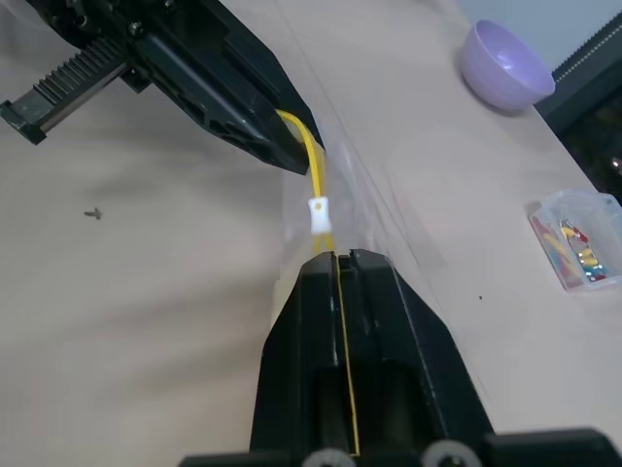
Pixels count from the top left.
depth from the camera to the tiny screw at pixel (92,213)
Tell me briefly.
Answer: Roughly 192mm from the viewpoint.
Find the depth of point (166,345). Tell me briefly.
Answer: The depth is 180mm.
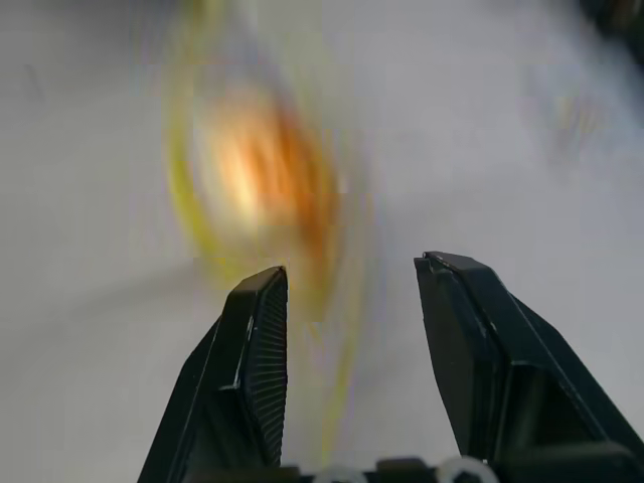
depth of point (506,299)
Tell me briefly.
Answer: Roughly 69mm from the viewpoint.
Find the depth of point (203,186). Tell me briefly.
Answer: The depth is 207mm.
